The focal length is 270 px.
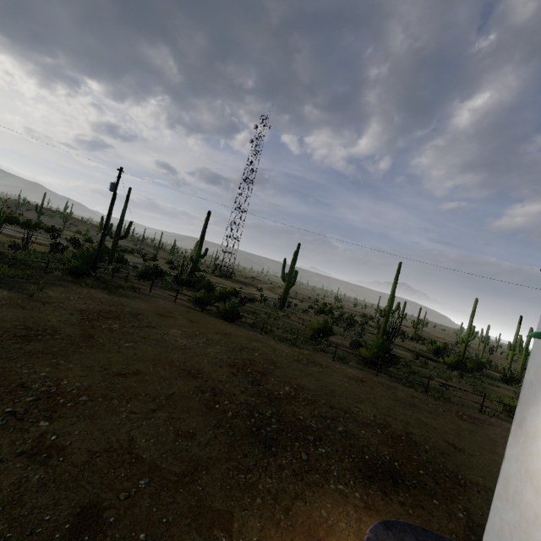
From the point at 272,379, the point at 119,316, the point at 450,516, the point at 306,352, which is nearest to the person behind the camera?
the point at 450,516

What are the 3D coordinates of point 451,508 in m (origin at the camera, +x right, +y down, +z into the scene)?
(3.90, 5.12, 5.82)

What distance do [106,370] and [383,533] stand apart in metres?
7.42

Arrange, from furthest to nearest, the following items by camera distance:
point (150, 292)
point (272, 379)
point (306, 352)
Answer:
point (150, 292) > point (306, 352) > point (272, 379)

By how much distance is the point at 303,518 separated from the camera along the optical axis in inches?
180

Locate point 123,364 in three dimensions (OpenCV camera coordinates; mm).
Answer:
(-4465, 2869, 8234)

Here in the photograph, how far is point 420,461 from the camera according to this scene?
728 centimetres

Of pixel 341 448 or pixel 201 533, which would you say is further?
pixel 341 448

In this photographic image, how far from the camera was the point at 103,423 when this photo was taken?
547 cm

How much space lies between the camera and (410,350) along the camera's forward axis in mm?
36531

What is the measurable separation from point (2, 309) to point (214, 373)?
27.1 feet

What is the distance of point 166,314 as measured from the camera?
656 inches

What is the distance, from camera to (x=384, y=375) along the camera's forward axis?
16625mm

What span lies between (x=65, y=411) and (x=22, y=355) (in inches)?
119

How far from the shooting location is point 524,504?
3.28 metres

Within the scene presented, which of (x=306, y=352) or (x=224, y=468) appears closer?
(x=224, y=468)

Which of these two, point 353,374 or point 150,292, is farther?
point 150,292

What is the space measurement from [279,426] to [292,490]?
2.10 m

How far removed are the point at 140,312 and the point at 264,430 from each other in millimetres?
11105

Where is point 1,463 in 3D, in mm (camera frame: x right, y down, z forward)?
(-4067, 2918, 4086)

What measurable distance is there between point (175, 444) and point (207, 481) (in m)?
1.04

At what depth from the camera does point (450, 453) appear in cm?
824

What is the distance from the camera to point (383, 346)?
73.4 feet
